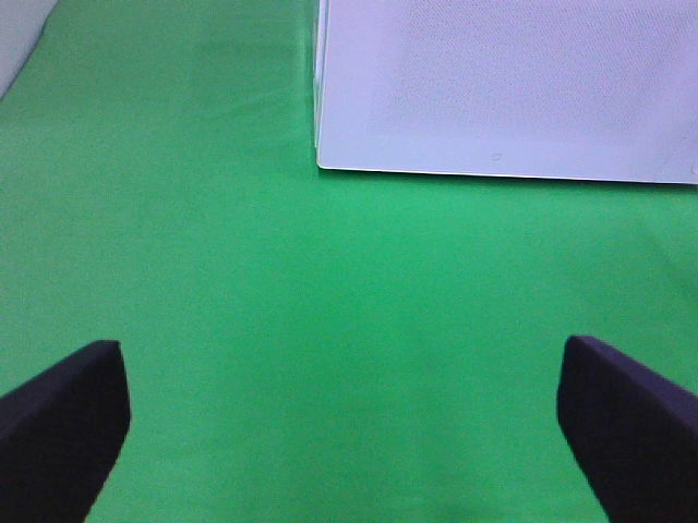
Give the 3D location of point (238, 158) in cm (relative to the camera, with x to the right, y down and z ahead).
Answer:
(-10.8, -7.9, 53.3)

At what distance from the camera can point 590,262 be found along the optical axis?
482 mm

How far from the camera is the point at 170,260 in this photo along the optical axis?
1.465 feet

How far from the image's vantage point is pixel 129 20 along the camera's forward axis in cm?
67.6

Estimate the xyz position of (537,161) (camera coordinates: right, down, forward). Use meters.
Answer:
(0.182, -0.073, 0.519)

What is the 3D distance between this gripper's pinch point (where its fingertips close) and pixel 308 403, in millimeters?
272

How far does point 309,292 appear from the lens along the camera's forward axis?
43.7cm

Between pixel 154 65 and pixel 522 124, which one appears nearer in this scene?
pixel 522 124

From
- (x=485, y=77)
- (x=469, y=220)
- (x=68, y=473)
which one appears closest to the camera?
(x=68, y=473)

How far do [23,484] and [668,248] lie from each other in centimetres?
54.2

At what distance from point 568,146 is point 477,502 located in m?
0.325

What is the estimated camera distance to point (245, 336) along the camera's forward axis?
1.337ft

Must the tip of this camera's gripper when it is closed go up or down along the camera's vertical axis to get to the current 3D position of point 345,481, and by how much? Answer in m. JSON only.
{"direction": "down", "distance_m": 0.124}

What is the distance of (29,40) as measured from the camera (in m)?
0.611

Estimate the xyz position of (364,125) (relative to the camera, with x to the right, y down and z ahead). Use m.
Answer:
(0.016, -0.100, 0.481)

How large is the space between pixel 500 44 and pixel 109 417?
0.407 meters

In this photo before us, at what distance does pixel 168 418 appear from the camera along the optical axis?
1.193 ft

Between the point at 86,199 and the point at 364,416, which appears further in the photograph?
the point at 86,199

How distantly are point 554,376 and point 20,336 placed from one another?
0.394 m

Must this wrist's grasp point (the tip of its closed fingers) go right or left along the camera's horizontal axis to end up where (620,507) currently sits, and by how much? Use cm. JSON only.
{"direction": "right", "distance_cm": 5.1}

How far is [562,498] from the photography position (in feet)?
1.155

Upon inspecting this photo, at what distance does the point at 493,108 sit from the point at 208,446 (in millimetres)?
352

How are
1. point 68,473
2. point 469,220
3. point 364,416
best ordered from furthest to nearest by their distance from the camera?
point 469,220, point 364,416, point 68,473

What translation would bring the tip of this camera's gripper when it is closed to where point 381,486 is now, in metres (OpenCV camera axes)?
(0.022, 0.128, 0.226)

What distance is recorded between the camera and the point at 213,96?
59.2 cm

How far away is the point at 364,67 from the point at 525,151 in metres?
0.179

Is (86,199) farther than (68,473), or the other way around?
(86,199)
